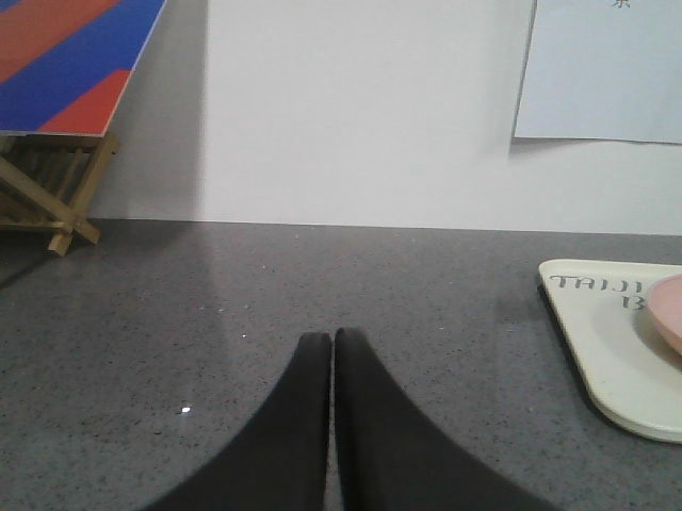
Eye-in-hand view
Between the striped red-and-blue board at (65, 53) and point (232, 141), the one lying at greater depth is point (232, 141).
